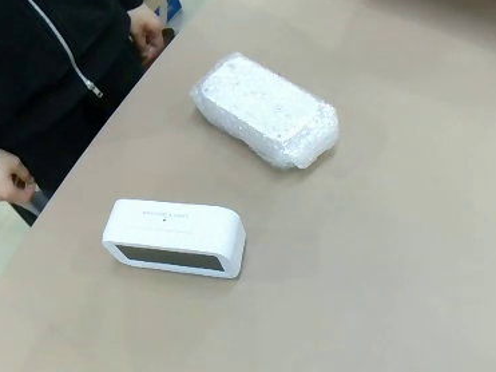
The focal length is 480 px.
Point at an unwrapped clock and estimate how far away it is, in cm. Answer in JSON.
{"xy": [174, 237], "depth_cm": 45.0}
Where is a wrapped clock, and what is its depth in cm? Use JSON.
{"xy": [265, 109], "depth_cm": 50.8}
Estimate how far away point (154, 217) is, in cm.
46.1
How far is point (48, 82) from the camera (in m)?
0.612
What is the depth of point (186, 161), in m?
0.562
